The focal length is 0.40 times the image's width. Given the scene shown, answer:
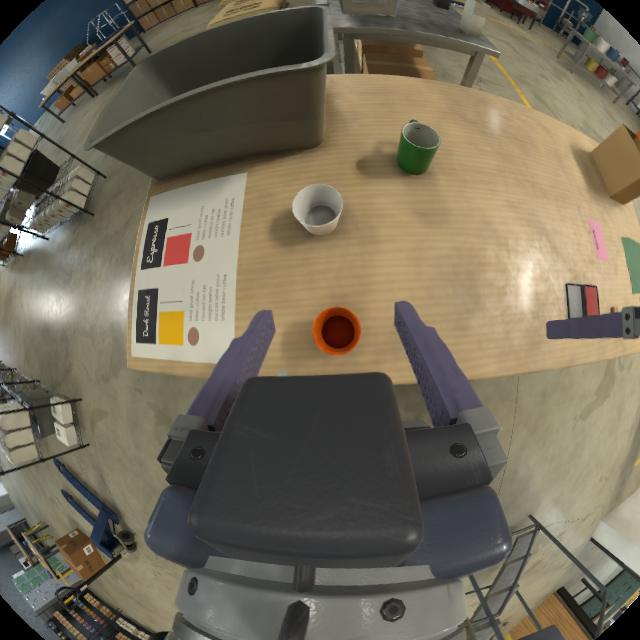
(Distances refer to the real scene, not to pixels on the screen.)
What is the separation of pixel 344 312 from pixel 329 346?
0.244 ft

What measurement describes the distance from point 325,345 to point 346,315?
6.3 cm

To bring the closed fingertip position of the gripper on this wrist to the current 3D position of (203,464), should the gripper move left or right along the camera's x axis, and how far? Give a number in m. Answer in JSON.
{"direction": "left", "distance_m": 0.039}

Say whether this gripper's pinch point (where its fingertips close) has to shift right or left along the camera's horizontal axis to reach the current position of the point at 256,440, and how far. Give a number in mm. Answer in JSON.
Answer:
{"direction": "left", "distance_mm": 19}

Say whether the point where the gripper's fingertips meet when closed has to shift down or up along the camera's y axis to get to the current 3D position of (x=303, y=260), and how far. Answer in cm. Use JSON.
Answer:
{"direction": "up", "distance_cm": 11.1}

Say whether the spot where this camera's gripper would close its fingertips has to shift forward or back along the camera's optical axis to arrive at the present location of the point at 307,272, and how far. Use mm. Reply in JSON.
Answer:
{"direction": "forward", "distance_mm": 303}

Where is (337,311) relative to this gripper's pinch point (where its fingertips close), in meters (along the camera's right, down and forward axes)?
(0.020, -0.012, 0.253)

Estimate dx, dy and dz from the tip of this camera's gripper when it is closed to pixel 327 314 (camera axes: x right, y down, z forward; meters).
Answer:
(0.004, -0.007, 0.257)

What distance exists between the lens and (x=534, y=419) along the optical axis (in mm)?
1175

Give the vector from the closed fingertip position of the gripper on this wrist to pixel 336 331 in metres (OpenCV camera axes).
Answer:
(0.021, 0.023, 0.288)

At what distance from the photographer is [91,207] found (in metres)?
1.700

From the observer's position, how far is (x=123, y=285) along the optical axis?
5.073 ft

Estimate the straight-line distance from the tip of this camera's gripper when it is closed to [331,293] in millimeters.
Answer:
300

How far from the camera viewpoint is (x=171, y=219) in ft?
1.699

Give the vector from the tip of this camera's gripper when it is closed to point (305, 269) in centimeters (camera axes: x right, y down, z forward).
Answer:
(-3.6, -9.3, 30.4)

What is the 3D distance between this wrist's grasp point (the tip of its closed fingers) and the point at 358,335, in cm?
23.6

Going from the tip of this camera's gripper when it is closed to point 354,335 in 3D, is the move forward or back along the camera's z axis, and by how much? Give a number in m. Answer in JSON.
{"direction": "forward", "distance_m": 0.284}

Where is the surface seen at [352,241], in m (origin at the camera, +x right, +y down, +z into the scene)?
(0.062, -0.150, 0.467)

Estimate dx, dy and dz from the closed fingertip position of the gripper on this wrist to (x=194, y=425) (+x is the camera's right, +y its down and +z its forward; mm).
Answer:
(-52, 38, -94)

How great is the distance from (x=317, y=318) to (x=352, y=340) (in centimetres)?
9.3
